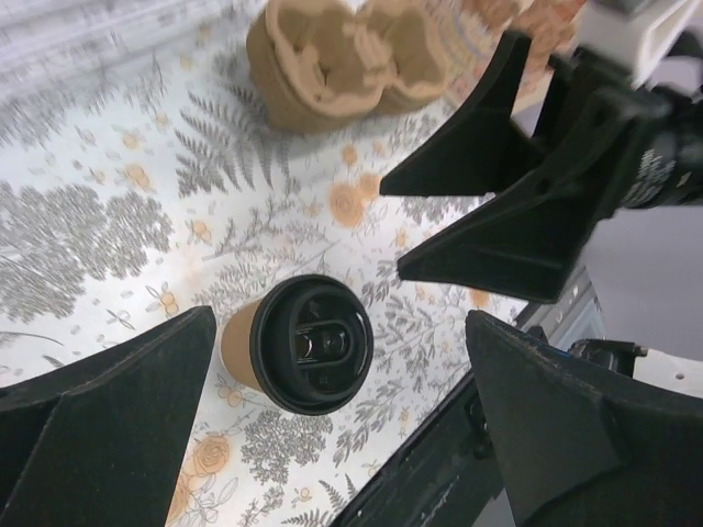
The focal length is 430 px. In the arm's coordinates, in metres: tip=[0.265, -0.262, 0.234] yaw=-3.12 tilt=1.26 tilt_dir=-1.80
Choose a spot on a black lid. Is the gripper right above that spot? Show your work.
Black lid: pixel (311, 329)
Going straight down, the gripper lands at: (164, 359)
Offset right in the image ≈ 0.054 m
Offset up in the image ≈ 0.015 m
Image right, in the arm's axes = (cos(yaw), sin(yaw)) = (cos(-3.12), sin(-3.12)) = (-1.000, -0.022)
Image up, in the arm's axes = (-sin(yaw), cos(yaw)) = (0.022, -1.000)
Move = offset right × image right + offset up × image up = 0.054 × (-1.000, -0.022) + 0.015 × (0.022, -1.000) = (-0.054, -0.016) m
Goal = tip + move = (0.265, -0.262) + (-0.054, -0.016) = (0.211, -0.278) m
Length of the move = √((-0.054)² + (-0.016)²) = 0.056 m
Lined up (within 0.02 m)? 0.056 ≥ 0.02, so no
